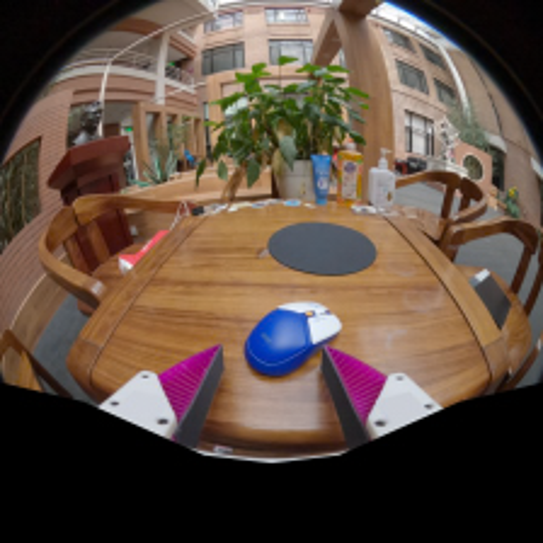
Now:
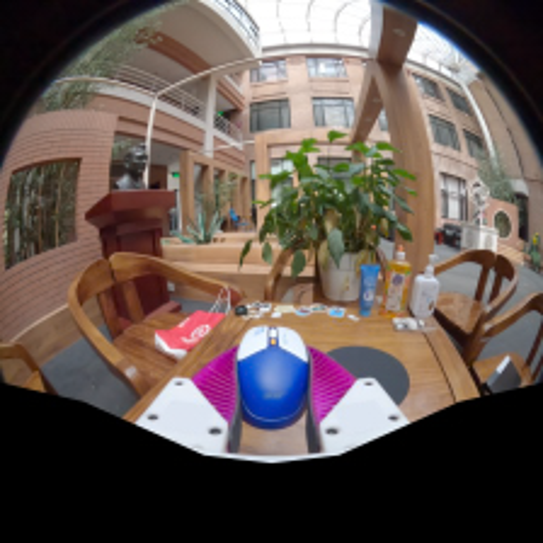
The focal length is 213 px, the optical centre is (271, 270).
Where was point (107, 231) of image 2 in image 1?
[68, 189]
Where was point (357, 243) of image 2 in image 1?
[311, 150]
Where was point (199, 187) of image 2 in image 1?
[153, 135]
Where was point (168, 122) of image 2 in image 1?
[120, 82]
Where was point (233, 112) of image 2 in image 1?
[185, 61]
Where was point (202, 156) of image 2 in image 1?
[153, 105]
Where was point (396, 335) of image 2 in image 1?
[355, 216]
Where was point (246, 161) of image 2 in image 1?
[198, 103]
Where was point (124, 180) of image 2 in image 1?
[81, 137]
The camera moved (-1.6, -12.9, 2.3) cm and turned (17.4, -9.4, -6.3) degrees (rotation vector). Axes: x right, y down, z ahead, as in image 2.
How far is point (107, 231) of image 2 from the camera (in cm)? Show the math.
Match in image 1: (68, 189)
Lens distortion: too large to triangulate
Depth ≈ 118.3 cm
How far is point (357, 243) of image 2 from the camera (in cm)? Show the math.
Match in image 1: (311, 150)
Lens distortion: too large to triangulate
Depth ≈ 99.8 cm
